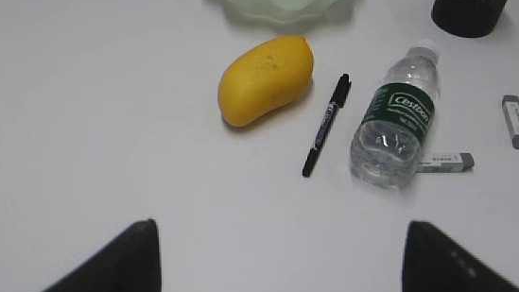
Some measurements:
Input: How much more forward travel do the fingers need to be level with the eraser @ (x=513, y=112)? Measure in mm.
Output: 345 millimetres
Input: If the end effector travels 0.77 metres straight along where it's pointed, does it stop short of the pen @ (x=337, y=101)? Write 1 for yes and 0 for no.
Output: 0
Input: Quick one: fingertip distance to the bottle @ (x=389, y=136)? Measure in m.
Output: 0.290 metres
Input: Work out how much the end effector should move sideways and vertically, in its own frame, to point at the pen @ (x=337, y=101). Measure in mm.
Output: 65 millimetres to the right, 72 millimetres down
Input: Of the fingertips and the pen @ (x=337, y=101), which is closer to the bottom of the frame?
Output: the fingertips
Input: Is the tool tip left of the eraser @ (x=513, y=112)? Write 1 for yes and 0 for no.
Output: 1
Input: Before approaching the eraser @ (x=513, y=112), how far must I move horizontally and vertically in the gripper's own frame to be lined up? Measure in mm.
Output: 240 millimetres to the right, 80 millimetres down
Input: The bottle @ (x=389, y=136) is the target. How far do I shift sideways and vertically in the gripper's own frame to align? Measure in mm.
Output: 97 millimetres to the right, 73 millimetres down
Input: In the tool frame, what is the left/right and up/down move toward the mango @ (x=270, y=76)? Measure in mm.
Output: 4 millimetres to the left, 38 millimetres down
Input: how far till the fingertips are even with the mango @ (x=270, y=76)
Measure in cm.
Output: 32.7 centimetres
